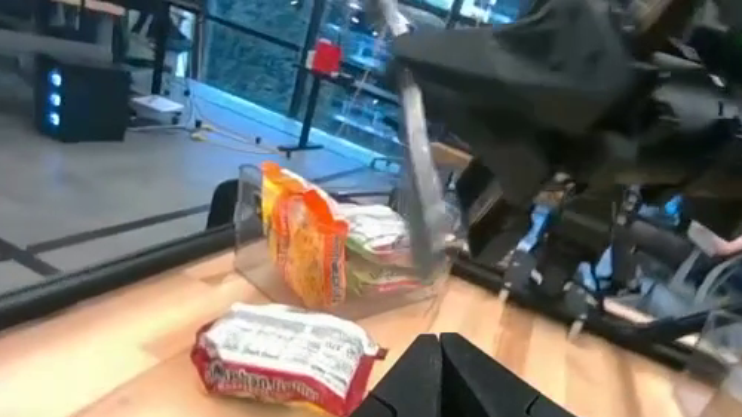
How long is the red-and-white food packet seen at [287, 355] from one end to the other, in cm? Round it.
approximately 13cm
